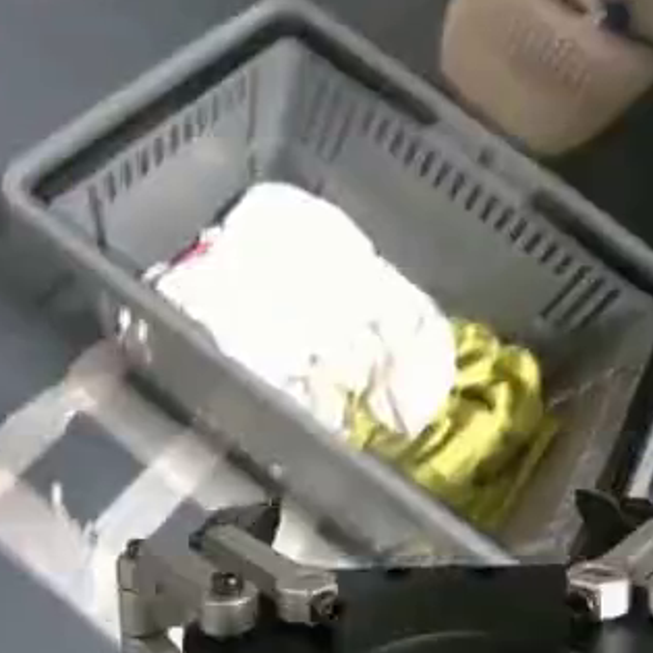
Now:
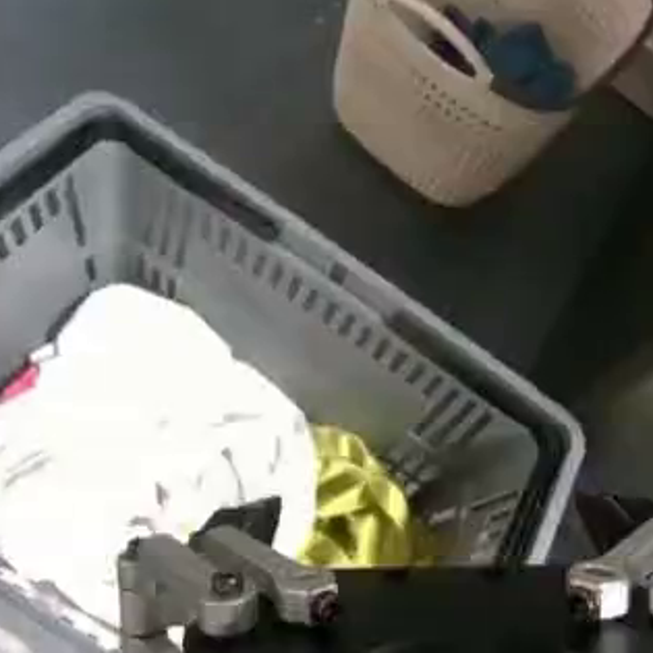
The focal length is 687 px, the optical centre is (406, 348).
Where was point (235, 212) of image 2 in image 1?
[398, 102]
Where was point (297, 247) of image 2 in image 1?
[451, 133]
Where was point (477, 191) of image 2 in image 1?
[571, 139]
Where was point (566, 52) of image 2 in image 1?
[649, 23]
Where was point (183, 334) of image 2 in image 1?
[329, 232]
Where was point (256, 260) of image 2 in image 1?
[408, 150]
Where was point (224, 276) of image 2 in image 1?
[375, 170]
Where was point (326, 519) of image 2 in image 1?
[462, 386]
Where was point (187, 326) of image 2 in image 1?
[333, 223]
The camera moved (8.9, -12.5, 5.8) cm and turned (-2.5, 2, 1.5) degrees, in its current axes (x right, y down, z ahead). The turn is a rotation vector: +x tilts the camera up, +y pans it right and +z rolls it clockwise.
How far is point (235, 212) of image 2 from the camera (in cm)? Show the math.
Match in image 1: (398, 102)
Lens distortion: small
With the camera's turn undone = (398, 102) rotated by (2.5, -2, -1.5) degrees = (367, 68)
Shift in y = 68 - 212 = -144 px
Pixels from centre = 68 - 348 = -280 px
Depth = (focal length * move down - pixels from centre * move ahead) / shift = (687 * (-12.5) - (-280) * 5.8) / (-144) = (-8587.5 - (-1624)) / (-144) = -6963.5 / (-144) = 48.4 cm
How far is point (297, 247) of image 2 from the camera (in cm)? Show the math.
Match in image 1: (451, 133)
Lens distortion: small
With the camera's turn undone = (451, 133) rotated by (2.5, -2, -1.5) degrees = (421, 99)
Shift in y = 99 - 247 = -148 px
Pixels from centre = 99 - 348 = -249 px
Depth = (focal length * move down - pixels from centre * move ahead) / shift = (687 * (-12.5) - (-249) * 5.8) / (-148) = (-8587.5 - (-1444.2)) / (-148) = -7143.3 / (-148) = 48.3 cm
